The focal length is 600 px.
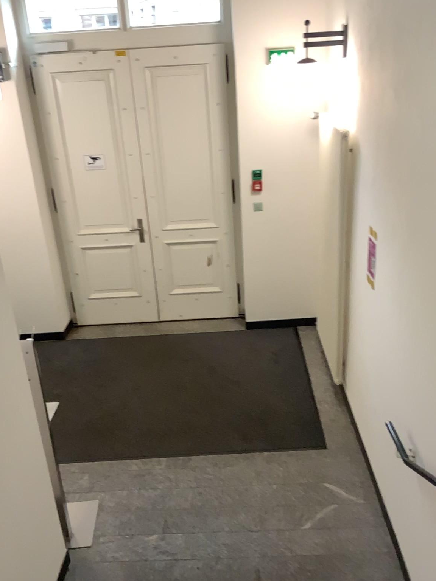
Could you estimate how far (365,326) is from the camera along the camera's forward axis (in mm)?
3787

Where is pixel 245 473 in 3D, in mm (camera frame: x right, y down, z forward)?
(191, 1254, 4107)

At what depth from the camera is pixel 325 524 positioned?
11.9 ft

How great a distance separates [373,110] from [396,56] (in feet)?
1.64

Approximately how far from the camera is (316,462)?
4.17m

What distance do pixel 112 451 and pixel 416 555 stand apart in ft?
7.63

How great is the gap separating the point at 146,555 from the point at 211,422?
1.31 metres

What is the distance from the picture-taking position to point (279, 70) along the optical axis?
4382mm

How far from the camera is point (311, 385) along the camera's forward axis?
4.94 m

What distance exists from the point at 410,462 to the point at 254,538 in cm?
123

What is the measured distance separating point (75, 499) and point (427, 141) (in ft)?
10.0

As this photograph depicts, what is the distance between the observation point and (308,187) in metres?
4.54

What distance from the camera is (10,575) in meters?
2.75

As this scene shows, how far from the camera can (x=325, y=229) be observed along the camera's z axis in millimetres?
4503

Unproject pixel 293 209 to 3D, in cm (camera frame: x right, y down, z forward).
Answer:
(59, -63, 469)

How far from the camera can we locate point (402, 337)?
2963 mm

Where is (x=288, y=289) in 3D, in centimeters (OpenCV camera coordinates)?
(58, -1, 498)

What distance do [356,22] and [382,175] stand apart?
109cm
